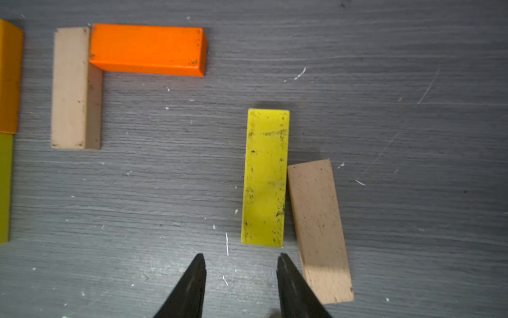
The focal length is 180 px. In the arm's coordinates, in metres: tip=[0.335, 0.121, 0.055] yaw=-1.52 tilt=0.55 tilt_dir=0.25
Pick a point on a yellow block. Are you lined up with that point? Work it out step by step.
Yellow block: pixel (265, 176)
Spot straight below the gripper: (251, 241)
Error right in the image ≈ 0.010 m
Error up in the image ≈ 0.042 m
Image right, in the arm's axes = (cos(yaw), sin(yaw)) = (cos(-1.52), sin(-1.52)) = (0.051, -0.999)
Image up, in the arm's axes = (-sin(yaw), cos(yaw)) = (0.999, 0.051)
Move = error right * image right + error up * image up = 0.010 * (0.051, -0.999) + 0.042 * (0.999, 0.051) = (0.042, -0.008) m
Goal = tip + move = (0.335, 0.121) + (0.042, -0.008) = (0.377, 0.113) m
Distance to move = sqrt(0.042^2 + (-0.008)^2) = 0.043 m
Lined up (within 0.02 m)? 0.043 >= 0.02, so no
